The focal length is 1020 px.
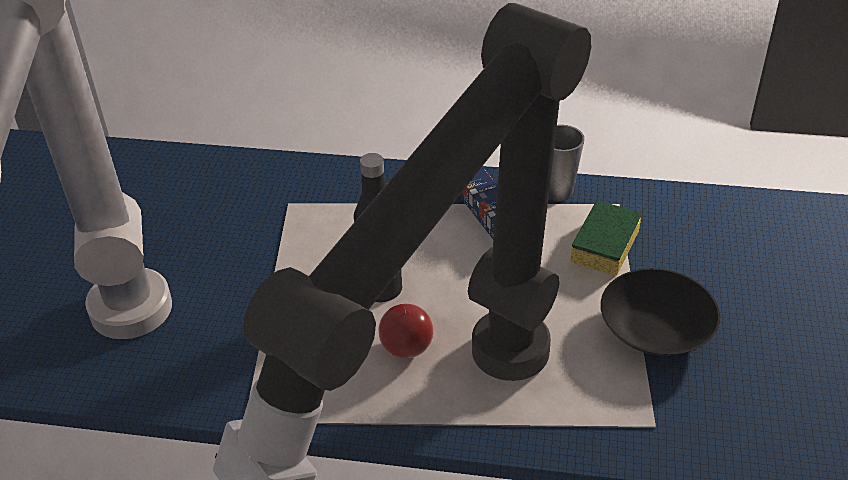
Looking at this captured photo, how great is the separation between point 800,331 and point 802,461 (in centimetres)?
21.6

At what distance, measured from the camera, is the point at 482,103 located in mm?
989

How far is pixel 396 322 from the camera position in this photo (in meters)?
1.319

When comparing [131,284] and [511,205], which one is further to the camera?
[131,284]

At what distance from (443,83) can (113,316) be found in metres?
1.673

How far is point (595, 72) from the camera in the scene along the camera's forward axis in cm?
291.2

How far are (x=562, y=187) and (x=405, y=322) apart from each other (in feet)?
1.285

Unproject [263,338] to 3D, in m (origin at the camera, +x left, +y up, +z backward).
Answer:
(0.138, -0.085, -0.878)

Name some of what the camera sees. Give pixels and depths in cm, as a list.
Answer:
- sponge (606, 237): 146.9 cm
- bowl (660, 311): 140.4 cm

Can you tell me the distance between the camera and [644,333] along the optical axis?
137.5 cm

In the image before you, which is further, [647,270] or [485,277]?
[647,270]

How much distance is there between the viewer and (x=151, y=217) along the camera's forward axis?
5.204 feet

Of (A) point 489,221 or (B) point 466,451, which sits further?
(A) point 489,221

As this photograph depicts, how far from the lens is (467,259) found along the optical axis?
1495 millimetres

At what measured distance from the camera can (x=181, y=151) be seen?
5.604ft

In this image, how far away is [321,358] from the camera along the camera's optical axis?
0.848m

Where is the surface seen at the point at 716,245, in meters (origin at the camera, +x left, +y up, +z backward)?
(-0.433, -0.008, -1.508)

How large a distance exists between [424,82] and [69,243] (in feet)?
4.997
